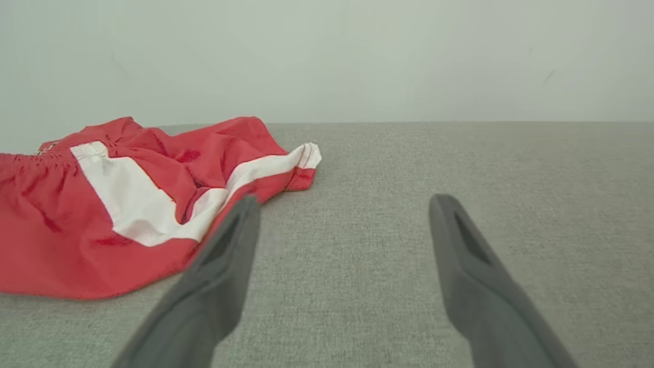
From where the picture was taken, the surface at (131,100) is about 59.4 centimeters away.
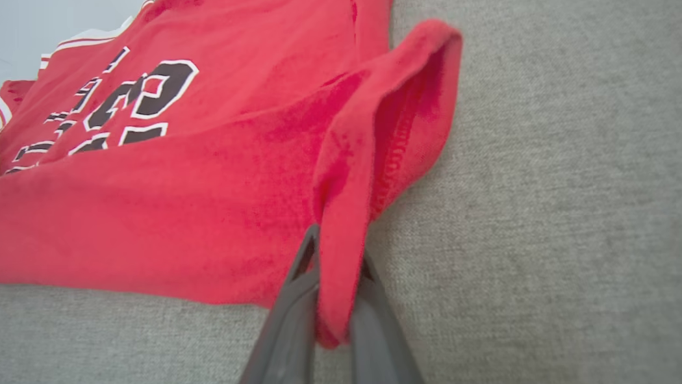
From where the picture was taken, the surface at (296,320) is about 6.7 centimeters away.
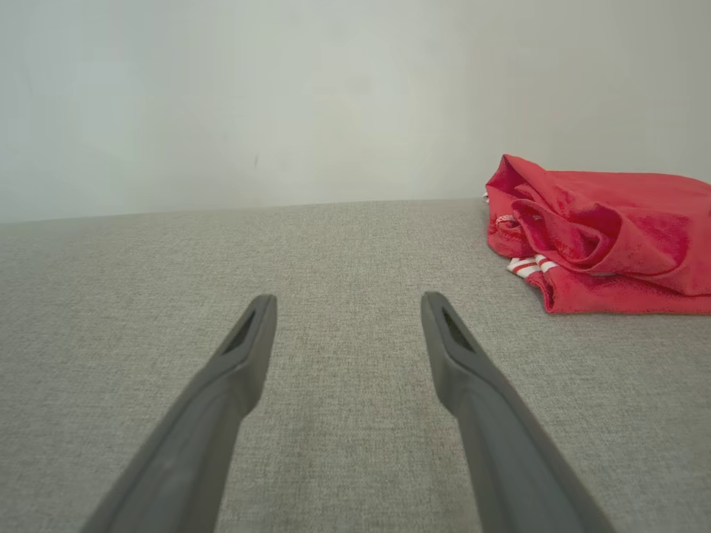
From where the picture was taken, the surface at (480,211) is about 32.3 centimeters away.
